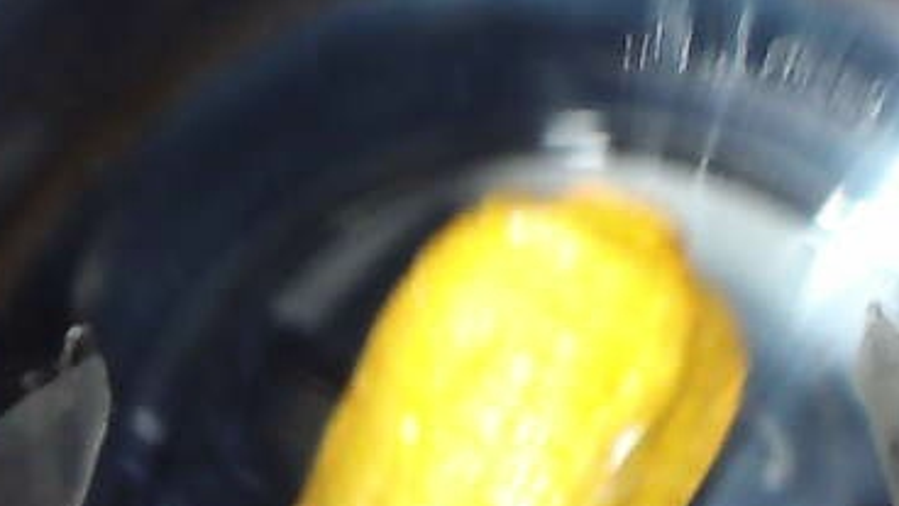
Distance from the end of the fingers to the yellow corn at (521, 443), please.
About 2.1cm.
